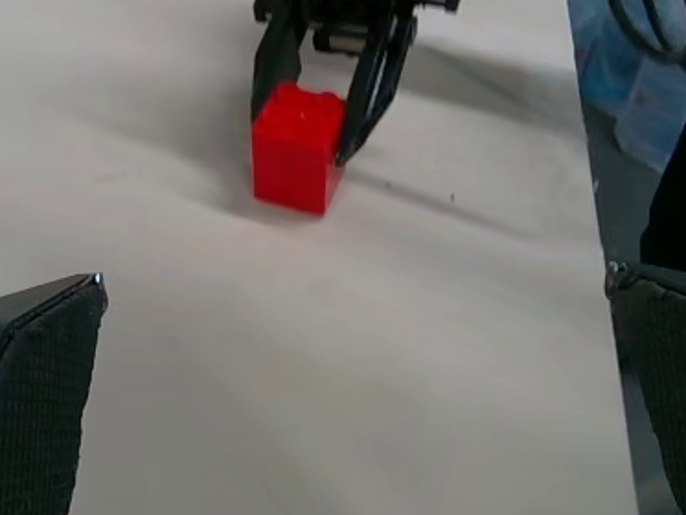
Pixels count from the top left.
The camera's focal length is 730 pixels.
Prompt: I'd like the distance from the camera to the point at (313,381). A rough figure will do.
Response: 0.23 m

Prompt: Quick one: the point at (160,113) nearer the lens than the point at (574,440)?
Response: No

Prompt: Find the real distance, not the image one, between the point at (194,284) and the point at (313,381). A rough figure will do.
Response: 0.06 m

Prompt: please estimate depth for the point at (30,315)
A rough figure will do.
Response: 0.08 m

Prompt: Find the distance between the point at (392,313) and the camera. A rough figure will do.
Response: 0.26 m

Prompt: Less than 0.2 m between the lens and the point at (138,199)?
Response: No

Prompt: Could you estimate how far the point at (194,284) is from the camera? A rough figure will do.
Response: 0.26 m

